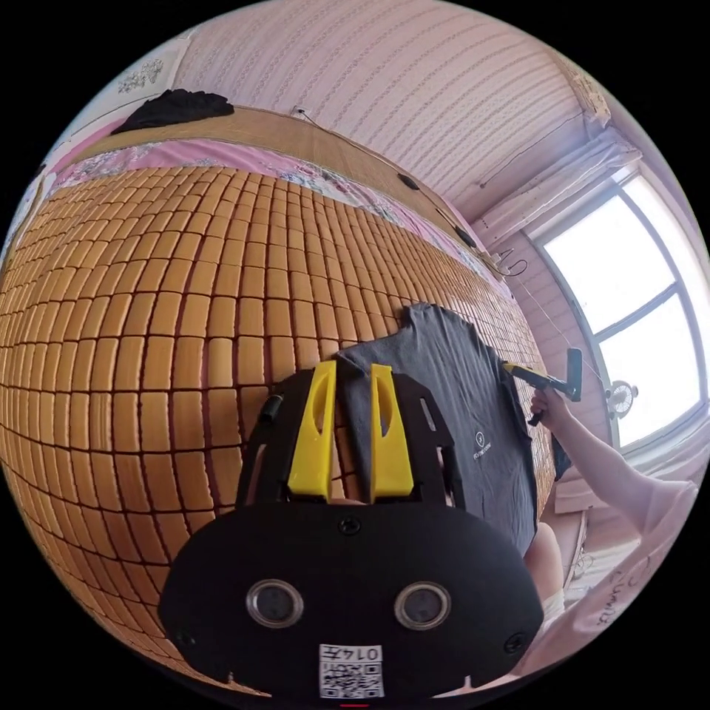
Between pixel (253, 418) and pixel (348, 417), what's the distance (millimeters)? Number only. 78
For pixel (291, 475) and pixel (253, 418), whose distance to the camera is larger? pixel (253, 418)
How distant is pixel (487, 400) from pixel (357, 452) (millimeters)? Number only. 301
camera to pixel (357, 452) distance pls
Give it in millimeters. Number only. 166
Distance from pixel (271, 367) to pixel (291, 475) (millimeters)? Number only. 108
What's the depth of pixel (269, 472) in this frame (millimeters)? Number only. 62
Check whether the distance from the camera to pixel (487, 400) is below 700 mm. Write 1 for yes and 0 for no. 1
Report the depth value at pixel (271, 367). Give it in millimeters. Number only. 154
